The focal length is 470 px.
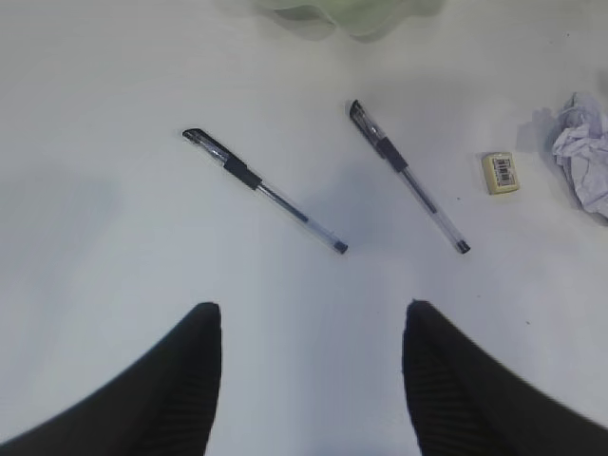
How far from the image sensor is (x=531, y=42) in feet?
1.41

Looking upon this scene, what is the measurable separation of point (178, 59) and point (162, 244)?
14.5 centimetres

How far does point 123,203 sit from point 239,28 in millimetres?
167

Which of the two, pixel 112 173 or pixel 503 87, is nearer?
pixel 112 173

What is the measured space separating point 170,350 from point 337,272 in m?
0.27

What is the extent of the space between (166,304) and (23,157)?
0.14 m

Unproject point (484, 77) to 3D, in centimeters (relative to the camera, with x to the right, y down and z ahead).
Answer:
(15.8, -11.8, 41.2)

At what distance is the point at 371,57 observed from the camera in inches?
15.57

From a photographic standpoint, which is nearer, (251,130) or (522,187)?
(251,130)

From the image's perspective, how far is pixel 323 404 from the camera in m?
0.34

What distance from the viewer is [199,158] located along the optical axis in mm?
352

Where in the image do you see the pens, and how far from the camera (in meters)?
(264,191), 0.354 meters

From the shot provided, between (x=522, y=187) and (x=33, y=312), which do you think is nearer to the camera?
(x=33, y=312)

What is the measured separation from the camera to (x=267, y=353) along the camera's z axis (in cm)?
33.4

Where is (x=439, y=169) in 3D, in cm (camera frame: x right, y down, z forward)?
(11.1, -3.6, 38.7)

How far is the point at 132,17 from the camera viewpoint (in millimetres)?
364

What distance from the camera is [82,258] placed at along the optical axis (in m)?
0.32

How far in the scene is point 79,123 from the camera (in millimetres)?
341
